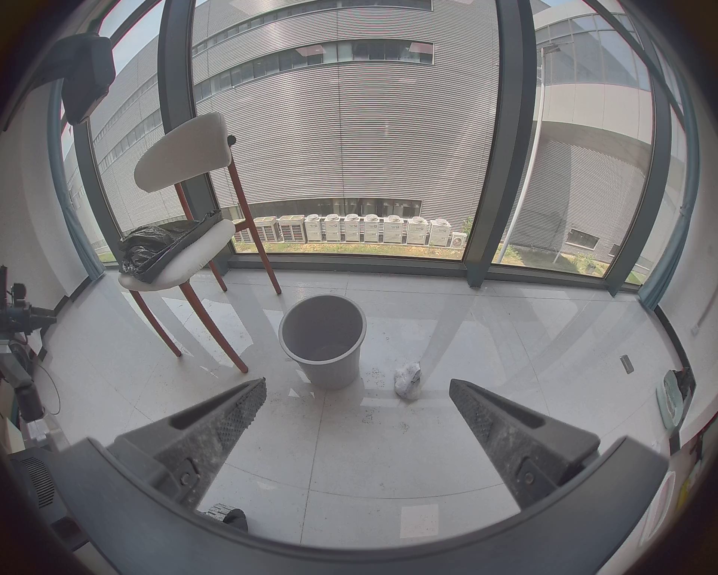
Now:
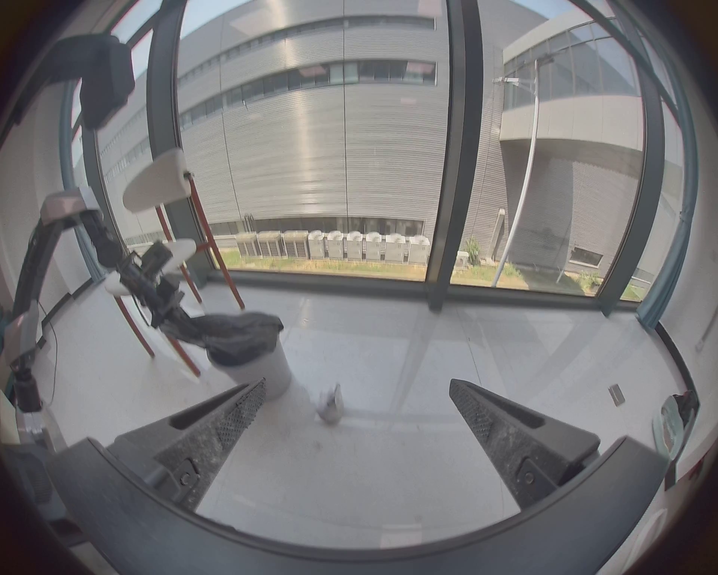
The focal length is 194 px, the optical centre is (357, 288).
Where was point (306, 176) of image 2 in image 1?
[300, 159]
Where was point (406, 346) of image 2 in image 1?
[406, 328]
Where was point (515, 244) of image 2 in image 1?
[515, 225]
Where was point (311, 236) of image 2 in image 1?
[307, 219]
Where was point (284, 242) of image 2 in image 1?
[280, 226]
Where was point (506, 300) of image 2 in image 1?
[504, 282]
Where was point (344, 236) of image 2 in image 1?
[341, 218]
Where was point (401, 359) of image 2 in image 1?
[402, 341]
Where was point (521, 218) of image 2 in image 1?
[524, 201]
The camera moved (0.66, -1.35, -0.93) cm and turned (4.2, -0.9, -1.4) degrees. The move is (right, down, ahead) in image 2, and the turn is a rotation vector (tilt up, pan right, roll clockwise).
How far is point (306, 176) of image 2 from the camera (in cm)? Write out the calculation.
In image 1: (300, 159)
Lens distortion: too large to triangulate
Depth by eye ≈ 81.6 cm
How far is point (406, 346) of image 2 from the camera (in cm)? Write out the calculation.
In image 1: (406, 328)
Lens distortion: small
With the camera's turn undone = (406, 328) rotated by (-4.2, 0.9, 1.4) degrees = (409, 345)
Disparity in x = 409 - 406 = 3 px, too small to triangulate
Depth by eye ≈ 76.7 cm
